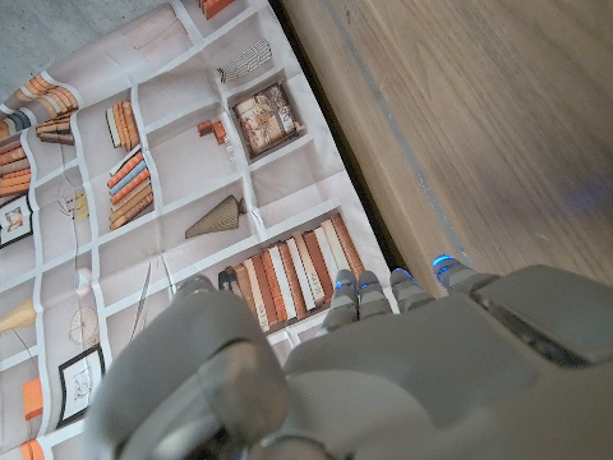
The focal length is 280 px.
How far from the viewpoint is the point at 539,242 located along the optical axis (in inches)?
6.47

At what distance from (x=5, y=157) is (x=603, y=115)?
3.442 ft

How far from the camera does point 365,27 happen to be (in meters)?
0.293

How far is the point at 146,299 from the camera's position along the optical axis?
0.530 metres

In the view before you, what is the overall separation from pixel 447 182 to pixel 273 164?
391 millimetres

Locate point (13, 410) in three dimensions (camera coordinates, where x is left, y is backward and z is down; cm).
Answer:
(55.8, -50.8, 31.6)

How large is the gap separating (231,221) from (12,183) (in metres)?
0.590

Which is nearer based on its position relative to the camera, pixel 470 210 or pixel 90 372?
pixel 470 210

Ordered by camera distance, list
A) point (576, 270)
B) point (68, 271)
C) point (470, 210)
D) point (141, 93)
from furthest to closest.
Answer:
point (141, 93) → point (68, 271) → point (470, 210) → point (576, 270)

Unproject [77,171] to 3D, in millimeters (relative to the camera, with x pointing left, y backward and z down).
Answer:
(534, -649, -123)

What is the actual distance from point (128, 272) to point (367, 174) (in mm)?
491

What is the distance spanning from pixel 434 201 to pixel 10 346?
809mm

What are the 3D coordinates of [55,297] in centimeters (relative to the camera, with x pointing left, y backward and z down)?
(51.8, -56.3, 12.8)

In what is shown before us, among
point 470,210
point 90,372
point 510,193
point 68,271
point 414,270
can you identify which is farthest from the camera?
point 68,271

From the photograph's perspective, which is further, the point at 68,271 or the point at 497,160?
the point at 68,271

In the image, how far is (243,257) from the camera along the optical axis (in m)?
0.522

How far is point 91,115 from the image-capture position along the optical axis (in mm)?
690

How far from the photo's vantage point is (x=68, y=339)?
532 millimetres

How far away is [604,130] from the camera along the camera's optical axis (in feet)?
0.370

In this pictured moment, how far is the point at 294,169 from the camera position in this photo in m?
0.557

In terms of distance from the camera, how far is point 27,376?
0.524 metres

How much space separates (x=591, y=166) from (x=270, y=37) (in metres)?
0.693

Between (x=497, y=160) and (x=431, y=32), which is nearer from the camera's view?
(x=497, y=160)
